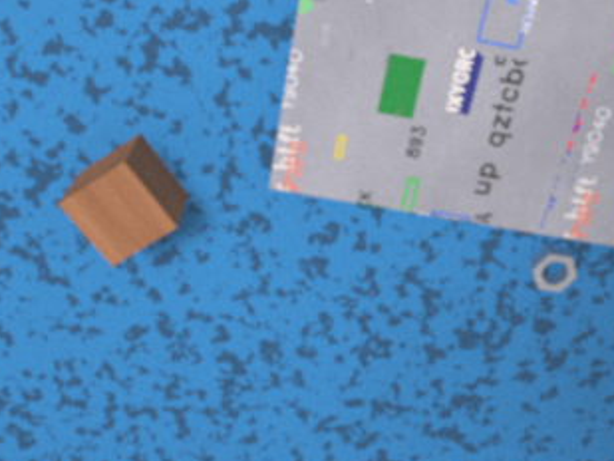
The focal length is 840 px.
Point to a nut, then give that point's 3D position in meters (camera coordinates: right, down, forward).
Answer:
(553, 279), at (0.121, 0.024, 0.406)

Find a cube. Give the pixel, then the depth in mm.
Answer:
(126,199), 358 mm

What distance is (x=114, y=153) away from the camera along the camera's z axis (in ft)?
1.239

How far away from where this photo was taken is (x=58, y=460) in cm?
46.6

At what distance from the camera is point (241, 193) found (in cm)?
39.4

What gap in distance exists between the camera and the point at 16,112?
379mm

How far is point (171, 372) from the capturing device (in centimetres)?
43.9

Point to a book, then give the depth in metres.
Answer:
[515,64], 0.356 metres
